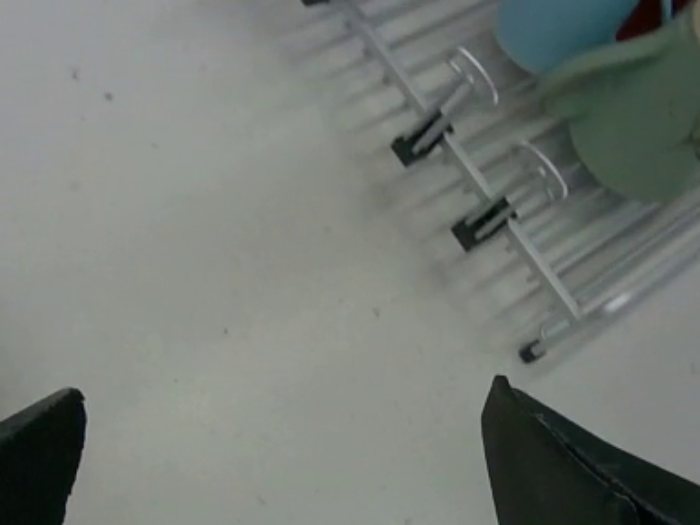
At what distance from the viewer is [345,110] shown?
534 mm

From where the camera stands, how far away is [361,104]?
1.769 ft

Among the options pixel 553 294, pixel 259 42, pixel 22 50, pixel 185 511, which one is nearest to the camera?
pixel 185 511

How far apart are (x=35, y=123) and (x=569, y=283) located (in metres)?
0.389

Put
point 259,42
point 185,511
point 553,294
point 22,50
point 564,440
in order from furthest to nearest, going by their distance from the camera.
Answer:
point 259,42
point 22,50
point 553,294
point 185,511
point 564,440

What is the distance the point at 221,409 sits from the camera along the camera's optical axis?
0.427 m

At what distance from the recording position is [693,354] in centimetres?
53.9

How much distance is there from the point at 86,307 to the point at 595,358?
0.351 meters

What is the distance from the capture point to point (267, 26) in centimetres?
54.3

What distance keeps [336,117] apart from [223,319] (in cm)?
17.8

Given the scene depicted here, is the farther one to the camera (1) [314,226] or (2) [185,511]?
(1) [314,226]

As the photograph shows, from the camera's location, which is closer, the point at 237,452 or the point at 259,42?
the point at 237,452

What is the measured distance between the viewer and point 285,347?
1.486ft

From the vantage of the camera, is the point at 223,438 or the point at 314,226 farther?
the point at 314,226

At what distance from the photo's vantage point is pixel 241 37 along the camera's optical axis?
53.3 centimetres

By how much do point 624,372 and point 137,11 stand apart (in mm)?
437

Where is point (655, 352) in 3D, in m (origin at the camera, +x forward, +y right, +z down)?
(0.530, 0.226, 0.067)

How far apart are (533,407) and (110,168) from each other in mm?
394

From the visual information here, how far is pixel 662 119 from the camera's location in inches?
18.05

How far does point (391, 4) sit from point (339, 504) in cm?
38.7

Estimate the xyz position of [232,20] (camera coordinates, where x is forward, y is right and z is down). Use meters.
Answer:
(0.536, -0.088, -0.178)

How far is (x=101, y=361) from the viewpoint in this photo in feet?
1.373

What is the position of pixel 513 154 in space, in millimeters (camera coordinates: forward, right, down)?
(559, 125, -82)
